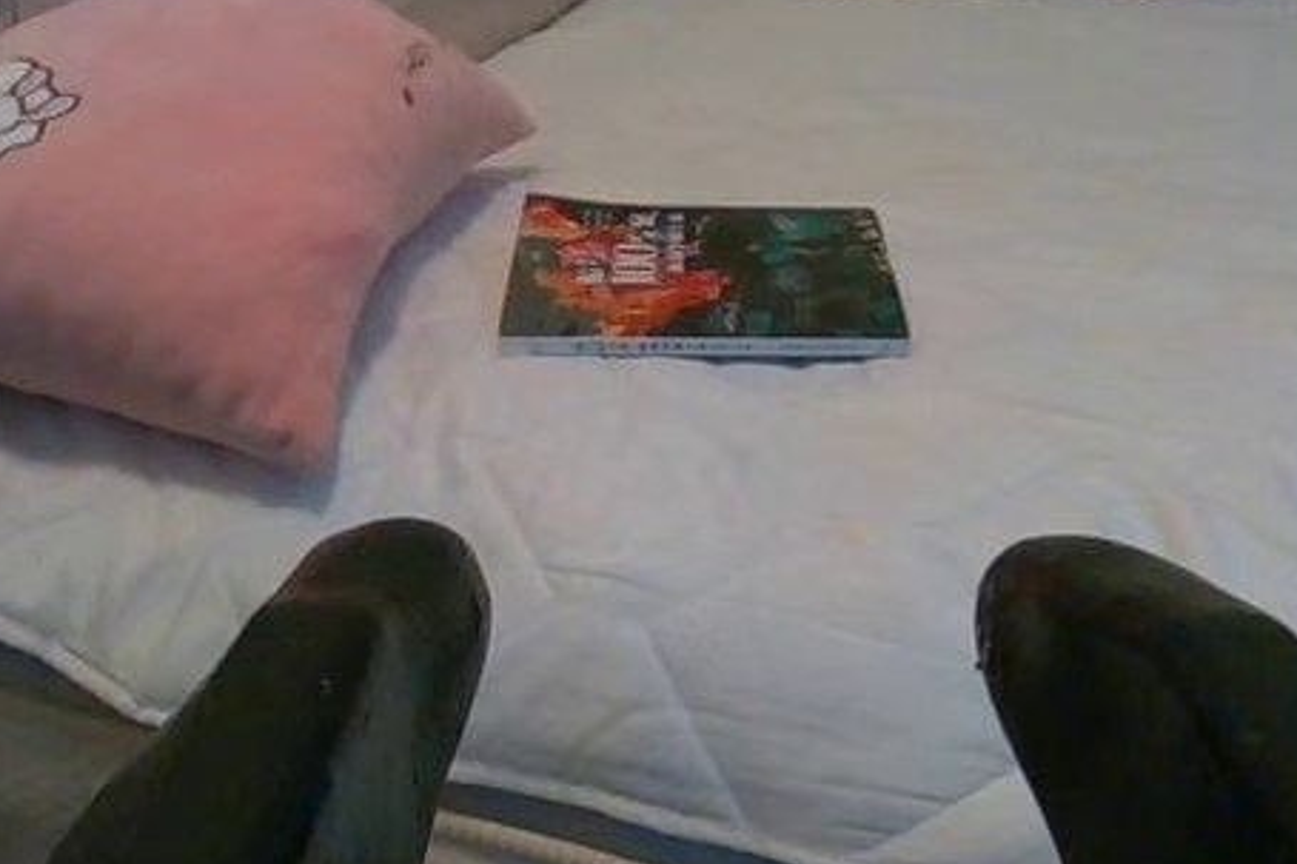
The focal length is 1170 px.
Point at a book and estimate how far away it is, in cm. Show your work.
Position in the image: (716, 280)
Edges: (510, 271), (895, 287)
Span in the image = sqrt((895 - 510)^2 + (287 - 271)^2) = 385 px
Actual span ≈ 19.4 cm
Depth = focal length * actual span / span in the image = 1170 * 19.4 / 385 = 59.0 cm
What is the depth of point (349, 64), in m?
0.578
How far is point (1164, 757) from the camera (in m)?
0.073
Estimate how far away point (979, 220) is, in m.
0.697
